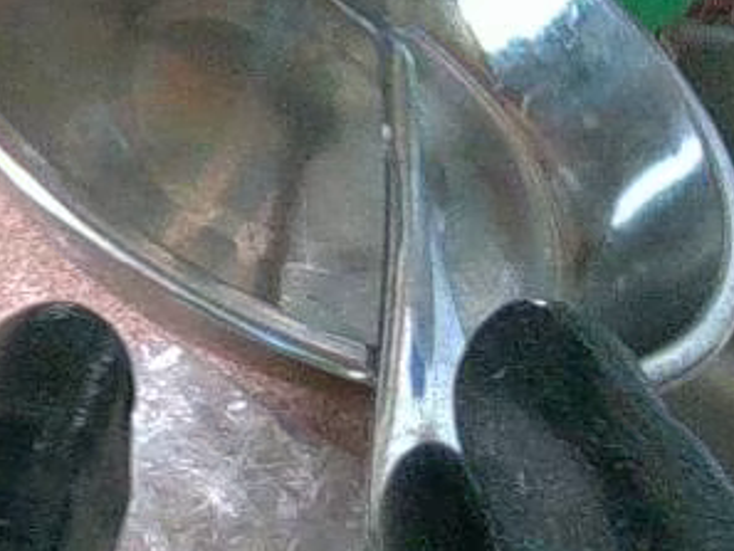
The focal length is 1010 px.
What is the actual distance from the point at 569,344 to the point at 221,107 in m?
0.12

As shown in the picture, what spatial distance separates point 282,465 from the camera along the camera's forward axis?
12.7 centimetres

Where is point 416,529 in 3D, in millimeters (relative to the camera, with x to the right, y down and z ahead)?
(5, 26, 101)

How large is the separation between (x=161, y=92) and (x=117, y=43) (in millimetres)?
12

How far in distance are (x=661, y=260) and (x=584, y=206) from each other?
0.072ft

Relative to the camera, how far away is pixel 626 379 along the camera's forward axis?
0.09 meters

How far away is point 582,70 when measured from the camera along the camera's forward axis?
0.732ft

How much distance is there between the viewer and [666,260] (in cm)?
19.4

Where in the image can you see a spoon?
(406, 305)

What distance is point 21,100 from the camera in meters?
0.16

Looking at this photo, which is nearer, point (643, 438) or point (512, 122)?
point (643, 438)

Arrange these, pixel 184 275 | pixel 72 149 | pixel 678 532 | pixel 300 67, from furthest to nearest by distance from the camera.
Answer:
pixel 300 67 > pixel 72 149 > pixel 184 275 > pixel 678 532

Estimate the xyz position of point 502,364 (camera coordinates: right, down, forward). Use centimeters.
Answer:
(1.2, 0.8, 9.5)

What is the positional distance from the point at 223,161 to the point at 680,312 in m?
0.09

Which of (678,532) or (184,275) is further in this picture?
(184,275)

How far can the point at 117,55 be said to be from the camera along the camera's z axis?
0.18 metres

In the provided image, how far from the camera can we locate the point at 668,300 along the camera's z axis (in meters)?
0.18

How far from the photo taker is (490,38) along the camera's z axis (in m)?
0.23
